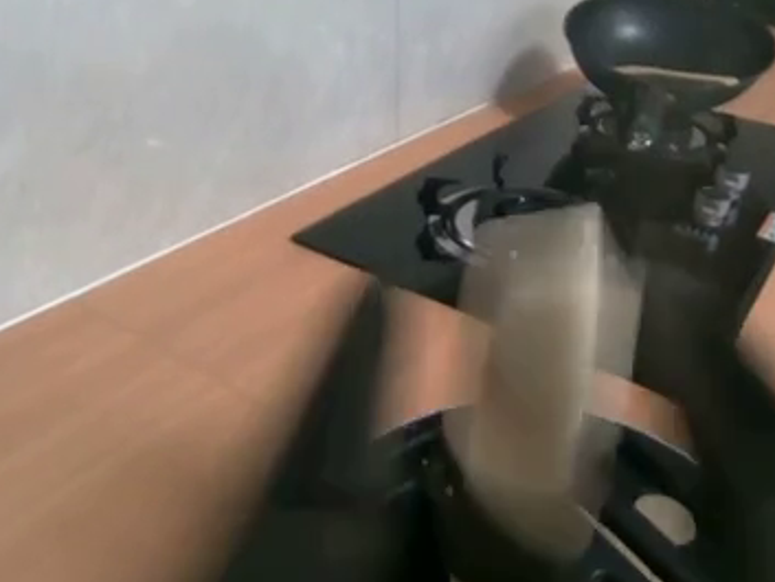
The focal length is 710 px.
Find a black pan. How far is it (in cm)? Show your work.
Position in the image: (637, 27)
Edges: (570, 41), (773, 57)
Apparent span = sqrt((773 - 570)^2 + (57 - 41)^2) = 204 px
Physical span ≈ 26.4 cm
Distance = focal length * physical span / apparent span = 710 * 26.4 / 204 = 91.9 cm
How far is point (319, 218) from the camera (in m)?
0.746
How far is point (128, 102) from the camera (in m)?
0.577
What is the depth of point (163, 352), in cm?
53.6
